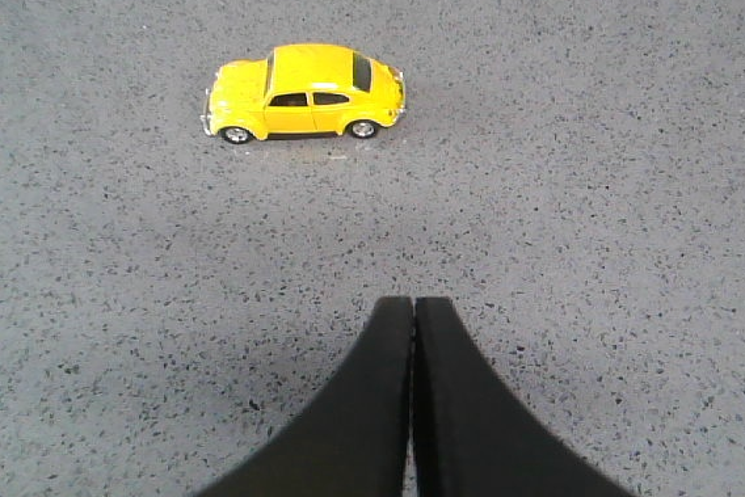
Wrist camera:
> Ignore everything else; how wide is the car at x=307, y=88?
Approximately 4.7 cm.
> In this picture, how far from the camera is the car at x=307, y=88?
About 32.7 cm from the camera.
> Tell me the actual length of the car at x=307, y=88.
That's around 10.4 cm.
